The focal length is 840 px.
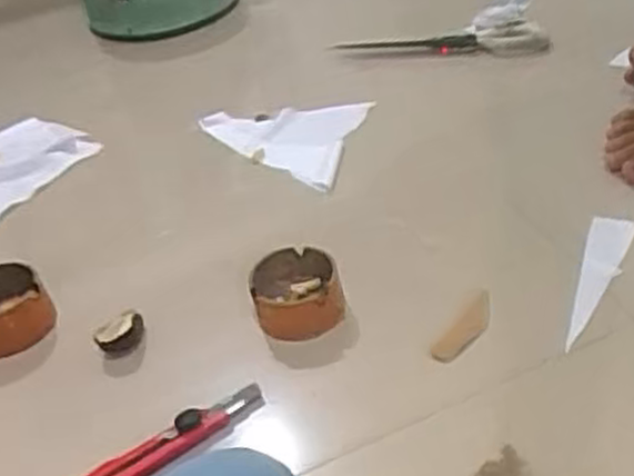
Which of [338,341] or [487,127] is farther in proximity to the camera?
[487,127]

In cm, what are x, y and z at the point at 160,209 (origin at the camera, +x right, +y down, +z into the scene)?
(-32.1, -5.8, 178.3)

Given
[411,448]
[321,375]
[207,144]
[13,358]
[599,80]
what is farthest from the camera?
[207,144]

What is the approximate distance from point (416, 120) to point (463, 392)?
0.512 metres

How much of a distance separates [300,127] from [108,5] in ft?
1.724

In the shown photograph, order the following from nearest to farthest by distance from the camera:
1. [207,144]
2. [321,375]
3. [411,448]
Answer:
[411,448]
[321,375]
[207,144]

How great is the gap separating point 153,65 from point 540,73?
2.012 feet

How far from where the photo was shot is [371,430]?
0.691m

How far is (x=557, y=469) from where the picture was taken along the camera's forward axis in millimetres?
629

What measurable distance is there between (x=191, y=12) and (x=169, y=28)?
4.7cm

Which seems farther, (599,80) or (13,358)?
(599,80)

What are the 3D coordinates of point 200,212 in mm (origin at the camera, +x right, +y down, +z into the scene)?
(-237, -51, 1761)

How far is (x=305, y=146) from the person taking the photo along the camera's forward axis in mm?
1088

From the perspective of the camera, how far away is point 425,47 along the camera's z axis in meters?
1.233

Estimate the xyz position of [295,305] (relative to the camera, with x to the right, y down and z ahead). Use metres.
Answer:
(-0.019, 0.062, 0.773)

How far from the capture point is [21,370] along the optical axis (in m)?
0.846

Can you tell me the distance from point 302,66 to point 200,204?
0.470 meters

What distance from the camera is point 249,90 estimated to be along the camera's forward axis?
140.4cm

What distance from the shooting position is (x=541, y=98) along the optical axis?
44.12 inches

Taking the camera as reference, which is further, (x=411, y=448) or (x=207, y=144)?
(x=207, y=144)

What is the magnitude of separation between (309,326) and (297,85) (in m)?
0.667

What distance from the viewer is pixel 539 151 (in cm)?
107.3

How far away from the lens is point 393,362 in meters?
0.739
